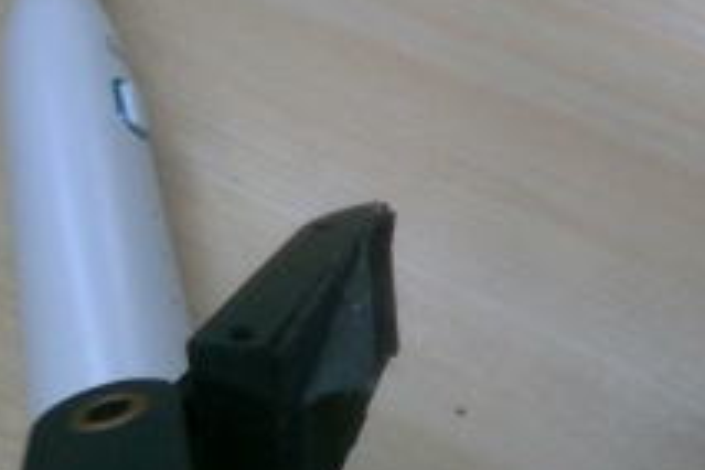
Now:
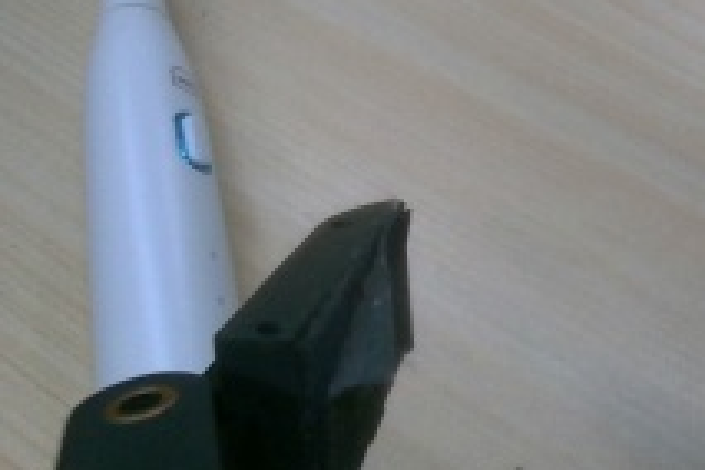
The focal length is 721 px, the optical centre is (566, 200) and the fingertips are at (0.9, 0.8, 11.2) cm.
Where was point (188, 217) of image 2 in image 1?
[118, 187]
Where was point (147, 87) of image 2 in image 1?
[73, 56]
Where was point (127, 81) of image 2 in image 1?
[51, 51]
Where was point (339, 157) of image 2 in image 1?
[264, 119]
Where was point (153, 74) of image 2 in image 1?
[80, 43]
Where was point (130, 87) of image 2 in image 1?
[54, 57]
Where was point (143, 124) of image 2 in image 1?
[70, 94]
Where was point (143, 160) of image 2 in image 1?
[69, 131]
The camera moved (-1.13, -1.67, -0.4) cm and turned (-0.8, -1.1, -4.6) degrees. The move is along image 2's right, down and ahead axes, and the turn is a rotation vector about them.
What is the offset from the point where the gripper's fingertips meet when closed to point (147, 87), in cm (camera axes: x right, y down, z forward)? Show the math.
Same point in image 1: (73, 56)
Lens distortion: small
With the camera's turn undone = (73, 56) rotated by (0.8, 1.1, 4.6) degrees = (105, 9)
Shift in y = 9 - 87 = -78 px
Pixels from centre = 9 - 200 = -191 px
Depth = (focal length * move down - pixels from centre * move ahead) / shift = (721 * (-1.67) - (-191) * (-0.4)) / (-78) = (-1204.07 - 76.4) / (-78) = -1280.47 / (-78) = 16.4 cm
Right of the camera = (x - centre x) * depth / focal length = (147 - 566) * 16.4 / 721 = -9.5 cm
Down from the camera = (y - centre y) * depth / focal length = (87 - 200) * 16.4 / 721 = -2.6 cm
From the fingertips = (right, down, depth) - fingertips = (-9.5, -2.6, 16.4) - (0.9, 0.8, 11.2) = (-10.4, -3.4, 5.2) cm
Would closing now pinch that exact spot? no
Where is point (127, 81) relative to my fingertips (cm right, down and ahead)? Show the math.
Same point in image 1: (51, 51)
Lens distortion: small
With the camera's turn undone = (51, 51) rotated by (0.8, 1.1, 4.6) degrees = (84, 3)
Shift in y = 3 - 81 = -78 px
Pixels from centre = 3 - 200 = -197 px
Depth = (focal length * move down - pixels from centre * move ahead) / shift = (721 * (-1.67) - (-197) * (-0.4)) / (-78) = (-1204.07 - 78.8) / (-78) = -1282.87 / (-78) = 16.4 cm
Right of the camera = (x - centre x) * depth / focal length = (127 - 566) * 16.4 / 721 = -10.0 cm
Down from the camera = (y - centre y) * depth / focal length = (81 - 200) * 16.4 / 721 = -2.7 cm
From the fingertips = (right, down, depth) - fingertips = (-10.0, -2.7, 16.4) - (0.9, 0.8, 11.2) = (-10.9, -3.5, 5.2) cm
Would closing now pinch that exact spot? no
